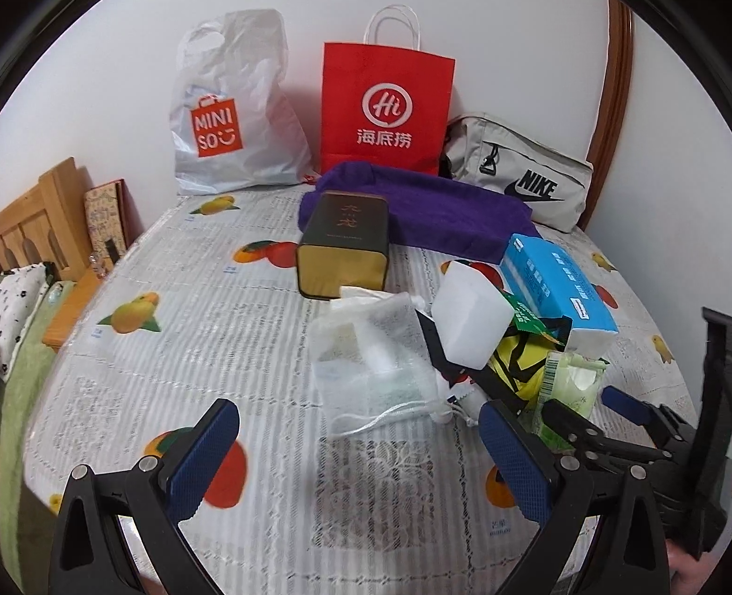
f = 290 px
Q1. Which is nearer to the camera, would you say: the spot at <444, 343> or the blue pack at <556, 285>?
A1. the spot at <444, 343>

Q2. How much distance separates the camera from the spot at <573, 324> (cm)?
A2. 20.8 cm

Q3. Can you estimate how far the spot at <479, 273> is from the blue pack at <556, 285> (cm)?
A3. 11.1 cm

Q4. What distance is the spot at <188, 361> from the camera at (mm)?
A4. 202 mm

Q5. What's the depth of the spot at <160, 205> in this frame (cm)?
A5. 59.2 cm

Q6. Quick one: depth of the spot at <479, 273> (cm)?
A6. 21.2 cm

